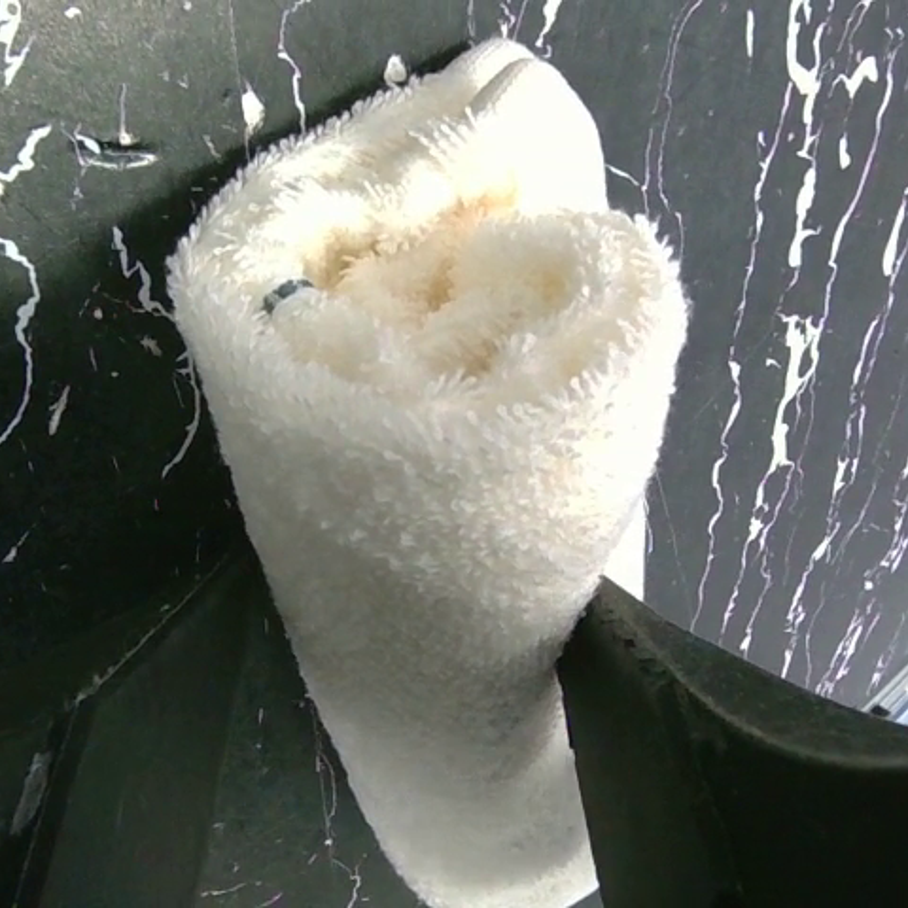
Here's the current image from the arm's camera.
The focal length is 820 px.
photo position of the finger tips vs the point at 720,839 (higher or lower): higher
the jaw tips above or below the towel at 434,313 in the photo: below
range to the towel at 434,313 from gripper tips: 58 mm
